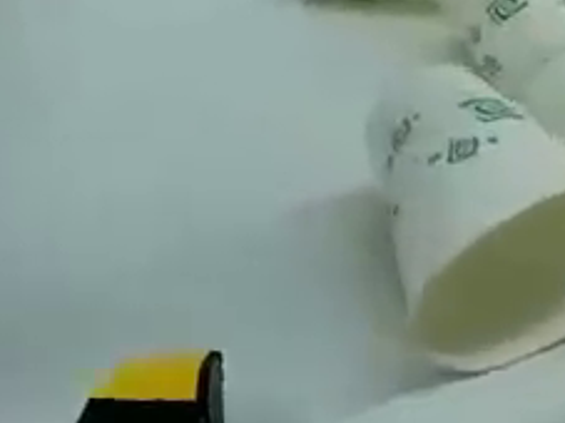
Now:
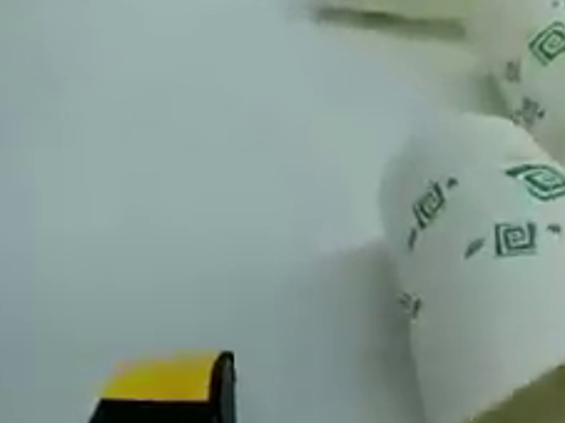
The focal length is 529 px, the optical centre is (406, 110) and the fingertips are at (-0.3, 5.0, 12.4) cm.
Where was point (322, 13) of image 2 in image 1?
[310, 1]
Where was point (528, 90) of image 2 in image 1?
[488, 48]
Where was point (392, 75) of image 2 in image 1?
[373, 51]
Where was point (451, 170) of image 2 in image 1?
[416, 106]
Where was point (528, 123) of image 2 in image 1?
[490, 75]
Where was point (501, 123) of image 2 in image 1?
[457, 70]
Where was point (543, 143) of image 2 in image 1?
[499, 87]
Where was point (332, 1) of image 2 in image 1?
out of view
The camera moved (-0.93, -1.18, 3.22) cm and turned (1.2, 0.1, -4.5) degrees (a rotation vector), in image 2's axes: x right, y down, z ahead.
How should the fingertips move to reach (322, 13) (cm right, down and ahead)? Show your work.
In image 1: (310, 1)
Lens distortion: small
Corrected for the turn = (310, 1) rotated by (-1.2, -0.1, 4.5) degrees = (318, 5)
Shift in y = 5 - 13 = -8 px, too small to triangulate
Depth ≈ 30.6 cm
Right of the camera ≈ -5.0 cm
Down from the camera ≈ -5.7 cm
From the fingertips = (right, down, depth) - fingertips = (-5.0, -5.7, 30.6) - (-0.3, 5.0, 12.4) = (-4.7, -10.7, 18.2) cm
Is that point where the fingertips would close? no
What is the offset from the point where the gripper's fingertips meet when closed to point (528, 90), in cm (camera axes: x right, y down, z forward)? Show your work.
In image 1: (488, 48)
Lens distortion: small
Corrected for the turn = (488, 48) rotated by (-1.2, -0.1, 4.5) degrees = (491, 66)
Shift in x = 491 - 528 = -37 px
Pixels from centre = 491 - 406 = 85 px
Depth = (focal length · move right - pixels from centre · move ahead) / shift = (529 · (-0.93) - 85 · 3.22) / (-37) = (-491.97 - 273.7) / (-37) = -765.67 / (-37) = 20.7 cm
Right of the camera = (x - centre x) · depth / focal length = (528 - 406) · 20.7 / 529 = 4.8 cm
Down from the camera = (y - centre y) · depth / focal length = (90 - 110) · 20.7 / 529 = -0.8 cm
From the fingertips = (right, down, depth) - fingertips = (4.8, -0.8, 20.7) - (-0.3, 5.0, 12.4) = (5.1, -5.8, 8.3) cm
Is that point where the fingertips would close? no
